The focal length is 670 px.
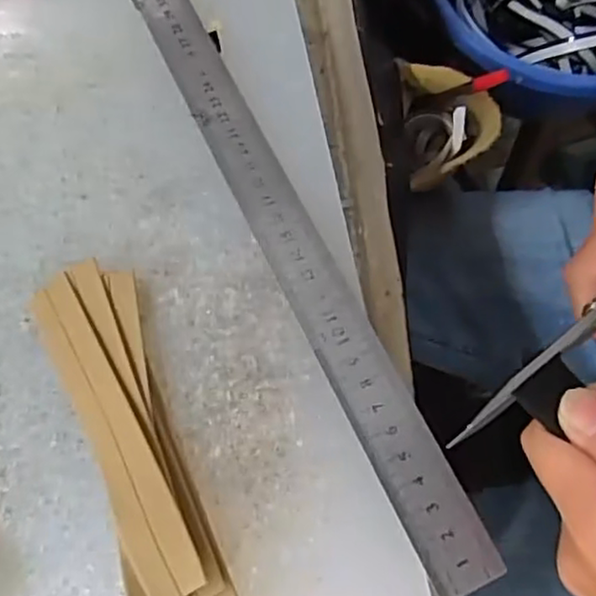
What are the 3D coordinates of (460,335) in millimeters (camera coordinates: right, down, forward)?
(111, 26, 464)

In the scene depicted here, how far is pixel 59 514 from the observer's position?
249 millimetres

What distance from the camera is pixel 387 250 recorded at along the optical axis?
31.7cm

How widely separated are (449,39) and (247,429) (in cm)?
37.7

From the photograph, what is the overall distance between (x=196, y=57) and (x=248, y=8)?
0.044 m

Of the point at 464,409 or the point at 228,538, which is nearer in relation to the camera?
the point at 228,538

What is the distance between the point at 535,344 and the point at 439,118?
0.163 meters

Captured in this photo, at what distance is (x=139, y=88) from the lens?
1.053 feet

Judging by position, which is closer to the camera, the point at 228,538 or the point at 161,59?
the point at 228,538

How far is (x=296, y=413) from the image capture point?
0.854ft

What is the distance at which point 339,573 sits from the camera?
0.239 m

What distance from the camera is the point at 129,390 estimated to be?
0.826 feet

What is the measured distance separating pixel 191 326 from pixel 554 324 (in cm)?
27.0

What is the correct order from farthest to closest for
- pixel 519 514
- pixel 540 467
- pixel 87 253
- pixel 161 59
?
pixel 519 514
pixel 161 59
pixel 87 253
pixel 540 467

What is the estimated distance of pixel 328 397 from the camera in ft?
0.859

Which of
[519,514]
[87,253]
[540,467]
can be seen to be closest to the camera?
[540,467]

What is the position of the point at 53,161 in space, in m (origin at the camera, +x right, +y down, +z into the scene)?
(-0.112, -0.063, 0.306)

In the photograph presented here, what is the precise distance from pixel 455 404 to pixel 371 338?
26.3 cm

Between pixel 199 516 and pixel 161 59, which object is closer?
pixel 199 516

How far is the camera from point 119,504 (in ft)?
0.763

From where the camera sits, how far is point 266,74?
32.3 cm

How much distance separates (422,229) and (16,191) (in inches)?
10.98

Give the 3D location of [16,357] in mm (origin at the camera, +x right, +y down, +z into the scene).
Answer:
(-113, 24, 273)
